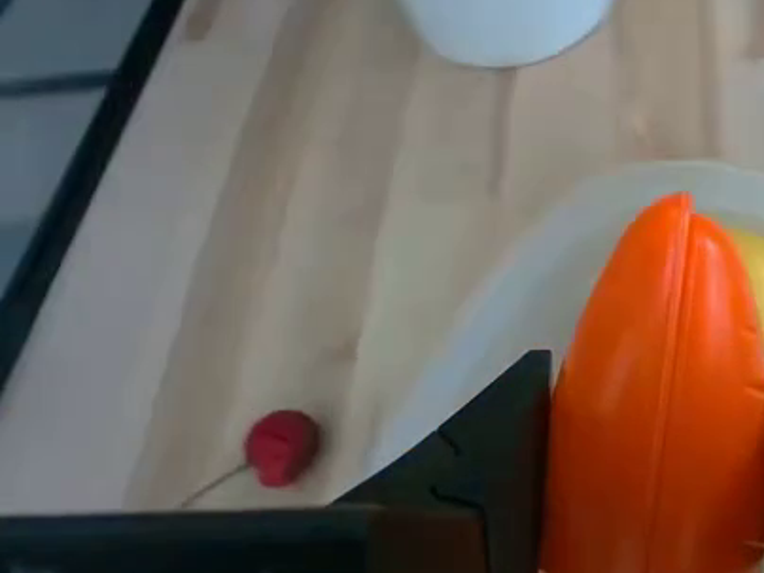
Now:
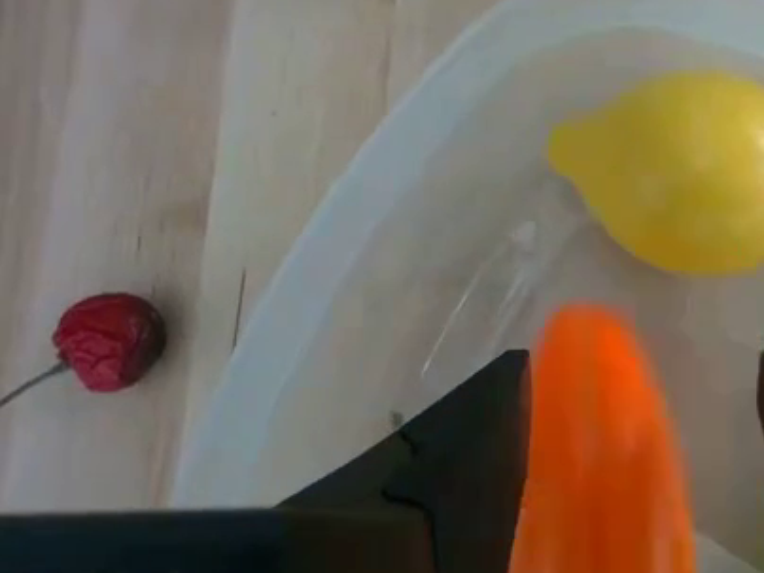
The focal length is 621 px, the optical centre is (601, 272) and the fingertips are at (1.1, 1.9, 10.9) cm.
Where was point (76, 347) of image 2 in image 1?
[258, 448]
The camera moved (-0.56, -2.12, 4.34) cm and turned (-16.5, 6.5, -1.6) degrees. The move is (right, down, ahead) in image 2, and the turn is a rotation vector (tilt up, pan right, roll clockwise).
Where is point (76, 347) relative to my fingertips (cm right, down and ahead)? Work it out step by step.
Match in image 1: (258, 448)
Lens distortion: small
Without the rotation = (258, 448) rotated by (16.5, -6.5, 1.6) degrees = (172, 259)
Parallax in x = 172 - 76 = 96 px
Pixels from centre = 172 - 601 = -429 px
Depth = (focal length × move right - pixels from centre × move ahead) / parallax = (621 × (-0.56) - (-429) × 4.34) / 96 = (-347.76 - (-1861.86)) / 96 = 1514.1 / 96 = 15.8 cm
Right of the camera ≈ -13.6 cm
Down from the camera ≈ 1.9 cm
Offset = (right, down, depth) - fingertips = (-13.6, 1.9, 15.8) - (1.1, 1.9, 10.9) = (-14.7, 0.0, 4.9) cm
Is that point where the fingertips would close? no
